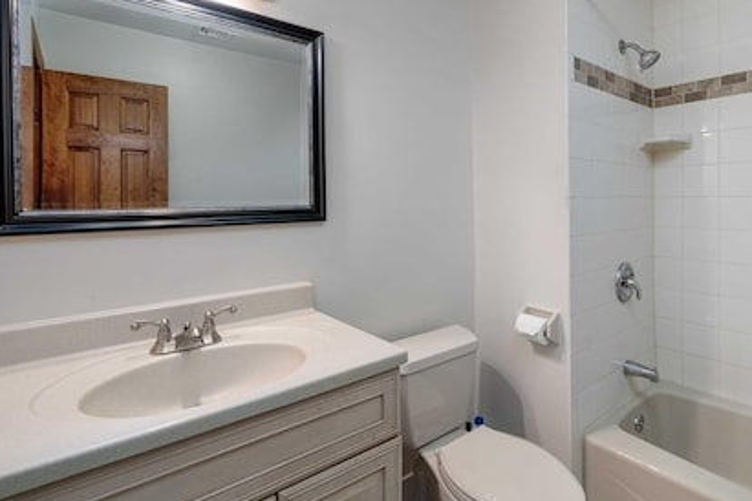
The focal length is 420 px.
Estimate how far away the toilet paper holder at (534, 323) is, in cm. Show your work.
Opposite edges: (514, 326), (558, 326)
True span ≈ 16.8 cm
Span in the image = 558 - 514 = 44 px
Depth = focal length × true span / span in the image = 420 × 16.8 / 44 = 160.4 cm
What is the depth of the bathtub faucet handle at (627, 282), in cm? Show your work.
Opposite edges: (619, 263), (631, 301)
True span ≈ 17.4 cm
Span in the image = √((631 - 619)² + (301 - 263)²) = 40 px
Depth = focal length × true span / span in the image = 420 × 17.4 / 40 = 182.7 cm
